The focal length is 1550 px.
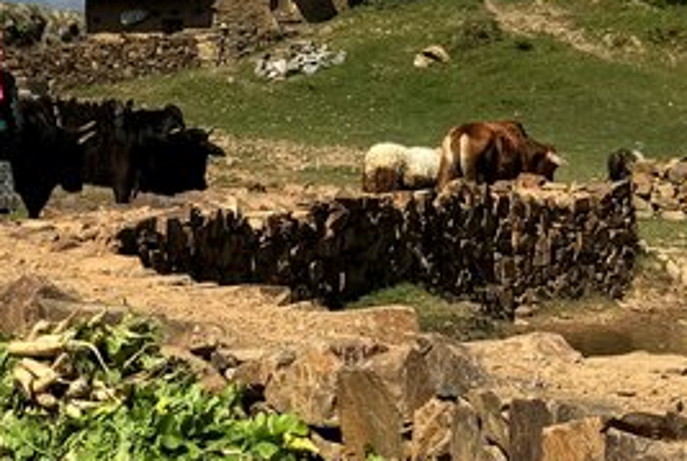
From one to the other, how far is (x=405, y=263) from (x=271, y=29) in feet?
85.2

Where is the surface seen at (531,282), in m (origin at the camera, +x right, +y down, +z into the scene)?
(1.83, 0.50, 15.16)

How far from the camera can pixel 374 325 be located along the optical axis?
6144 mm

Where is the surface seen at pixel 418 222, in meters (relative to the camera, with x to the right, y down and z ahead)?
(0.67, -0.07, 13.97)

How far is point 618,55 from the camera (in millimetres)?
32746

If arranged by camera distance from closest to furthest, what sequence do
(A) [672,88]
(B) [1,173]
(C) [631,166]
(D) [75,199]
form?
(B) [1,173] → (D) [75,199] → (C) [631,166] → (A) [672,88]

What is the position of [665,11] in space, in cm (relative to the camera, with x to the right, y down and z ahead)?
(713, -485, 3465)

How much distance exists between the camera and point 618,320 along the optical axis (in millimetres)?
14577

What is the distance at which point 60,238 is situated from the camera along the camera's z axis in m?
9.08

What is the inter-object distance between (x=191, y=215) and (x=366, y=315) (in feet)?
15.3

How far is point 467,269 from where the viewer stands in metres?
14.6

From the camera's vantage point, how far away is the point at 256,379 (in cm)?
539

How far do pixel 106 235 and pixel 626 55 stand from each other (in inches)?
978

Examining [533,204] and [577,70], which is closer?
[533,204]

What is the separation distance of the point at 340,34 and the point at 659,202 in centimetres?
1721

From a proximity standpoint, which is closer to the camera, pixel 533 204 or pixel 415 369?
pixel 415 369

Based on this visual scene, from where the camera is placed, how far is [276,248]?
1181cm

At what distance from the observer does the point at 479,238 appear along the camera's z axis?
14.7 metres

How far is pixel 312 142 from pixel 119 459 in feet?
70.7

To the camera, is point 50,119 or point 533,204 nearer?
point 50,119

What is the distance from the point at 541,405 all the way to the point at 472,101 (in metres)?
25.9

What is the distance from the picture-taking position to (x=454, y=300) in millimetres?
14188

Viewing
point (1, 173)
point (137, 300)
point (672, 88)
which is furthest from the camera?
point (672, 88)
